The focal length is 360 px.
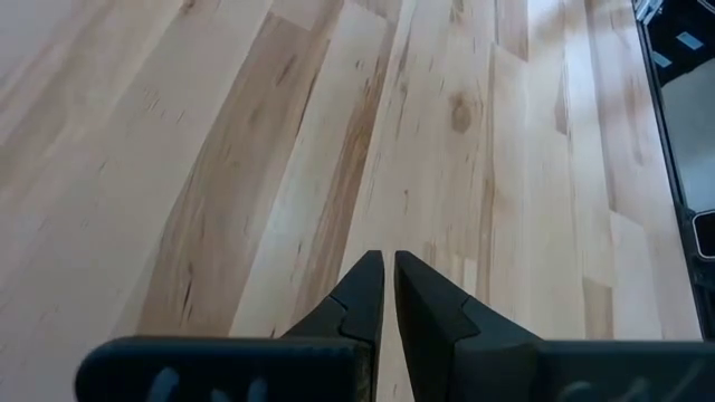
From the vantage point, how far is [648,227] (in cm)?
32.0

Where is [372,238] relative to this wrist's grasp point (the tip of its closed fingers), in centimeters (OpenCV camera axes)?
(-0.3, 0.0, 9.6)

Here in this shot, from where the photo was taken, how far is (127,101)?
0.586 feet

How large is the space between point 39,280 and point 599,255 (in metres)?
0.343

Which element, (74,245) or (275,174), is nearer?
(74,245)

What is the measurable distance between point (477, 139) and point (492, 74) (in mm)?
75

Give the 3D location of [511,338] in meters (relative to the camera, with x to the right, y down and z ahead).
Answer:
(0.024, 0.022, 0.058)

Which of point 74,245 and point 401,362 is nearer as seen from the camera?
point 74,245

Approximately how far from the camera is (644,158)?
14.14 inches

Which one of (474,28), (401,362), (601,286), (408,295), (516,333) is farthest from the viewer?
(474,28)

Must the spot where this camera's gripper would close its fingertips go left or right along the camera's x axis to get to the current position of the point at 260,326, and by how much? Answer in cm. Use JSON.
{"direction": "left", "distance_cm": 5.6}

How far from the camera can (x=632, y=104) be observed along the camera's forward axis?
1.274ft

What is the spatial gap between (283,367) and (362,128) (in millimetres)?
206

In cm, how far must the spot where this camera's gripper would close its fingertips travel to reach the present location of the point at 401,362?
10.1

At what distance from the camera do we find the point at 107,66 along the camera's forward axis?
0.592 ft

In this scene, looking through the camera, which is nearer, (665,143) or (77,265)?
(77,265)

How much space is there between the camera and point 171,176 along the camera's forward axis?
6.87 inches

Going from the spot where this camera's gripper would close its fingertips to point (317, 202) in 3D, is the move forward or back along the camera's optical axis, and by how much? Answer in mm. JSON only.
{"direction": "forward", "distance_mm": 91}

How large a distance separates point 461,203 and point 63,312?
215mm

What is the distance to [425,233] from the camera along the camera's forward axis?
0.222 metres

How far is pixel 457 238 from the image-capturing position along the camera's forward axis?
230 mm

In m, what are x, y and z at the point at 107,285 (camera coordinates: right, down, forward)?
(-0.105, 0.034, 0.150)

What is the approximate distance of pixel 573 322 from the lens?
245 millimetres

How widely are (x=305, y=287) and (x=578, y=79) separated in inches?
13.64

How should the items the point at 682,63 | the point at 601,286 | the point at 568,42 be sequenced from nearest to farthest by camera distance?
1. the point at 601,286
2. the point at 568,42
3. the point at 682,63

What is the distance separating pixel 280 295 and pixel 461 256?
115 mm

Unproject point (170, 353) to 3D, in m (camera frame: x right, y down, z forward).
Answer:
(-0.018, 0.014, 0.034)
